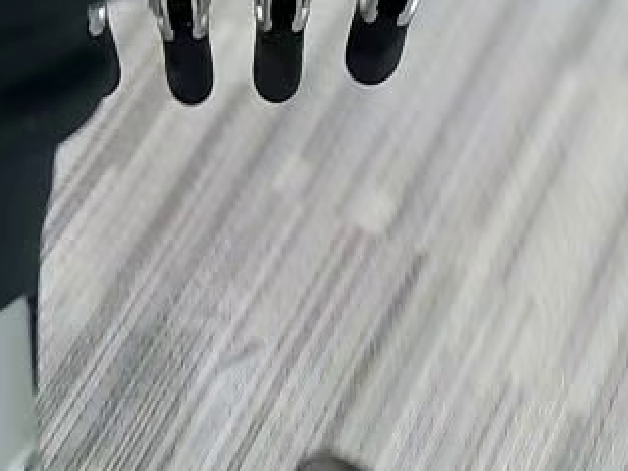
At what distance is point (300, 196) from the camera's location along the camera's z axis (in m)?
0.690

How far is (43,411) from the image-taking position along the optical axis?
633mm

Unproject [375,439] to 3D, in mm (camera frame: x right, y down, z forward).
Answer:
(55, 188, 606)

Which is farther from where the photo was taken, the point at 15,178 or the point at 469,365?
the point at 469,365

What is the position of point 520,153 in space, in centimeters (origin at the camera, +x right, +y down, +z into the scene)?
(20.4, -8.3, 68.7)

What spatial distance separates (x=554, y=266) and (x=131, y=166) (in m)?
0.456

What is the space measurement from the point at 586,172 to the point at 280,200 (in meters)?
0.301

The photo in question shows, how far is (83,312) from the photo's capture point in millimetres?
665

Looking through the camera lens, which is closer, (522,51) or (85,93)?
(85,93)

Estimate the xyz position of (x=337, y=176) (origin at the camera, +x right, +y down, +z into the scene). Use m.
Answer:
(0.023, -0.065, 0.695)

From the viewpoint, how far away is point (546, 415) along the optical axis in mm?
609

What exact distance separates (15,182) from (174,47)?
0.384ft

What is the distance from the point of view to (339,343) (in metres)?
0.636

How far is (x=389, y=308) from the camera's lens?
0.644 metres

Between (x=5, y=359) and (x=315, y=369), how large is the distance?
0.573 meters

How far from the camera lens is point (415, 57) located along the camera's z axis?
735mm

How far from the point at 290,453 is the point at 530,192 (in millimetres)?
347

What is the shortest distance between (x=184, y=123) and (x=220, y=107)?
4.6 cm

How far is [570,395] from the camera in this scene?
61.4 cm

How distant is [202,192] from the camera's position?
0.702 m

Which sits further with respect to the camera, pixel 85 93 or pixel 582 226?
pixel 582 226
